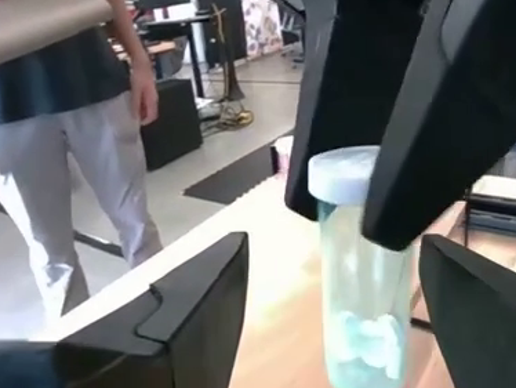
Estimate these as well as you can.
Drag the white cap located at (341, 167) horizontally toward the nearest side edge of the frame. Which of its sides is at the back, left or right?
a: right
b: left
b: left

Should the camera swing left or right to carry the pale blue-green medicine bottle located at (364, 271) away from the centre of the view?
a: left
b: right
a: left

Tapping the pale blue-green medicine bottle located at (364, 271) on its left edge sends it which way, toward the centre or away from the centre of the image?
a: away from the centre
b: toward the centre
a: away from the centre

